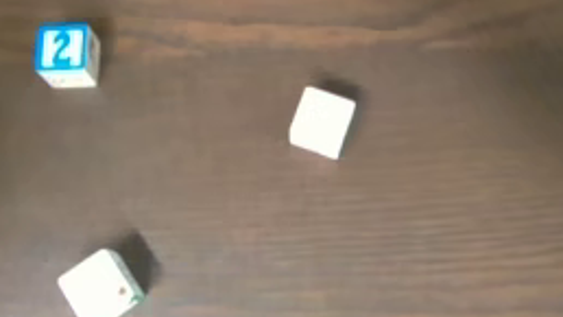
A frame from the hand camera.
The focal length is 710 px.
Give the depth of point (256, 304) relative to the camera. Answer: 0.417 meters.
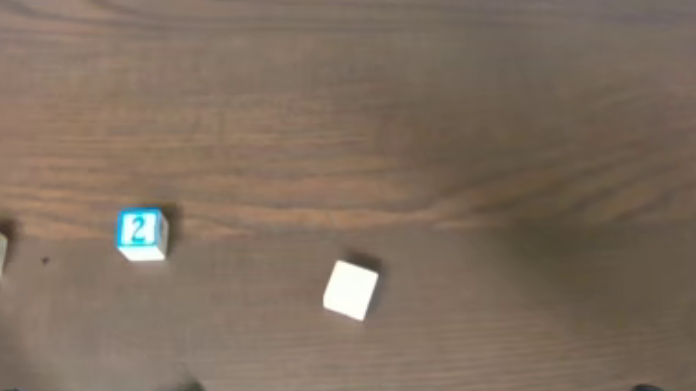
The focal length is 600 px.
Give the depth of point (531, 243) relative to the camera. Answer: 0.465 meters.
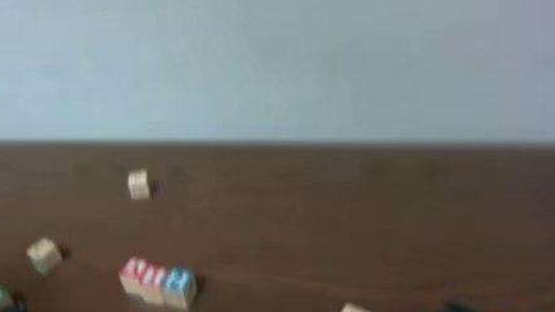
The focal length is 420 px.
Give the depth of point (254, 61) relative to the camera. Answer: 0.741 meters.
